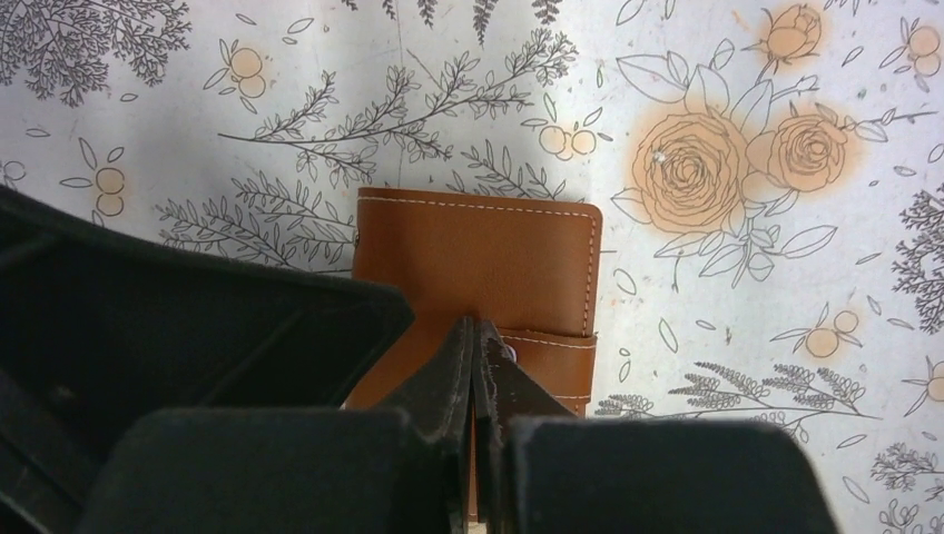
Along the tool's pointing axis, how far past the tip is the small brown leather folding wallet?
Close to 0.019 m.

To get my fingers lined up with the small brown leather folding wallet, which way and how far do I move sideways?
0.005 m right, approximately.

